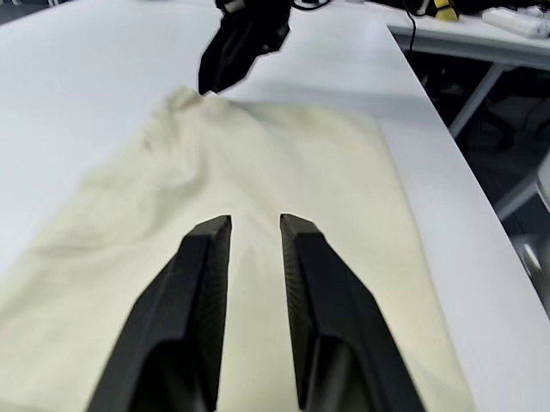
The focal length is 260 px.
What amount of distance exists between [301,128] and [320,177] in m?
0.074

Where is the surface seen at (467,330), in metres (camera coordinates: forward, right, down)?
(0.138, 0.103, 0.060)

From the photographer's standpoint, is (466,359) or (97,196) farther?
(97,196)

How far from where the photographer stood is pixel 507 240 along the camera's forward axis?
182 mm

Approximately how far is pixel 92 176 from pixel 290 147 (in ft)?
0.542

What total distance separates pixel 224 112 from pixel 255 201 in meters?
0.132

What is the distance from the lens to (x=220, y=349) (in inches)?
2.98

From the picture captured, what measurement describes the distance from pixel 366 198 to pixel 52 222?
0.223m

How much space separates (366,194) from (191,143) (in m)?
0.158

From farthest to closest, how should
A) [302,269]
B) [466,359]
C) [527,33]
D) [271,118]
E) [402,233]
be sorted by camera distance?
1. [527,33]
2. [271,118]
3. [402,233]
4. [466,359]
5. [302,269]

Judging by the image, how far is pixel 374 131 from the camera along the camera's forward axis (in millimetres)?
269

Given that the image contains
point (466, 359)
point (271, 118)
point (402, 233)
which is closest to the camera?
point (466, 359)

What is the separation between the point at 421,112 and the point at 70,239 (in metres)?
0.364

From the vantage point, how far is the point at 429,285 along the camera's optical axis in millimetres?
155

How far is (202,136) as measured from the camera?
0.795ft

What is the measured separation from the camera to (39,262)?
0.499 ft

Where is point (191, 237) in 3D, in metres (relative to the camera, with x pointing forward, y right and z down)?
(0.072, -0.023, 0.005)

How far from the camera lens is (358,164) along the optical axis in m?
0.231

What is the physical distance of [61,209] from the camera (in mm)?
181

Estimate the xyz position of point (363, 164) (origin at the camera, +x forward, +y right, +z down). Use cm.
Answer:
(23.2, 8.0, -4.8)

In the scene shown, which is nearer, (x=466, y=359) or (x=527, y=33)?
(x=466, y=359)

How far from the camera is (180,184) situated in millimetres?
198
